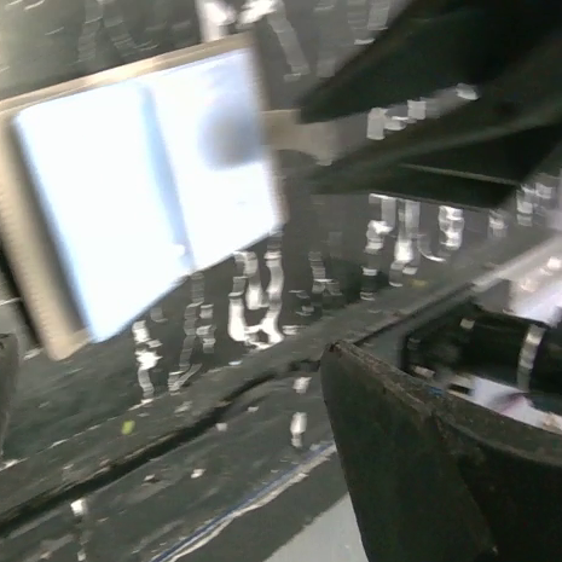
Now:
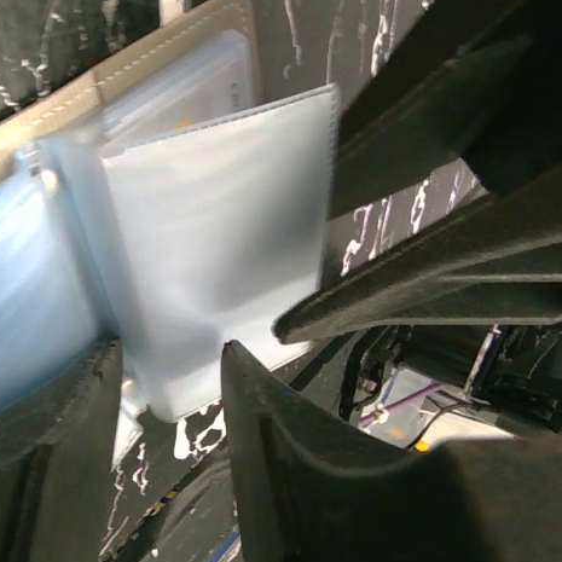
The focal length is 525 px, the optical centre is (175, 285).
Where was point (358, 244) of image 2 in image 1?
[384, 226]
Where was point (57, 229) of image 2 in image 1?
[152, 115]
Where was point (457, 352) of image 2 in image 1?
[509, 345]
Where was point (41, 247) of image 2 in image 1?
[144, 121]
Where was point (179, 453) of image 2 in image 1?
[235, 334]
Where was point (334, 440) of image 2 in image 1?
on the gripper
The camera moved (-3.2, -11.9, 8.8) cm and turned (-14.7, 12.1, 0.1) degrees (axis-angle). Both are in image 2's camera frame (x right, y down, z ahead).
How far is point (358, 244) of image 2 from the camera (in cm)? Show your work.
In image 1: (384, 226)
Lens distortion: small
With the camera's turn undone = (384, 226) rotated by (14.7, -12.1, -0.1) degrees = (272, 90)
Parallax in y = 90 - 244 = -154 px
Pixels from centre = 90 - 285 = -195 px
Depth = (focal length * move down - pixels from centre * move ahead) / parallax = (525 * (-11.9) - (-195) * 8.8) / (-154) = (-6247.5 - (-1716)) / (-154) = -4531.5 / (-154) = 29.4 cm
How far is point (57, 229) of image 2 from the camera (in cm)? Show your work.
In image 1: (152, 115)
Lens distortion: small
With the camera's turn undone = (152, 115) rotated by (14.7, -12.1, -0.1) degrees = (26, -61)
Parallax in y = -61 - 229 = -290 px
Pixels from centre = -61 - 285 = -346 px
Depth = (focal length * move down - pixels from centre * move ahead) / parallax = (525 * (-11.9) - (-346) * 8.8) / (-290) = (-6247.5 - (-3044.8)) / (-290) = -3202.7 / (-290) = 11.0 cm
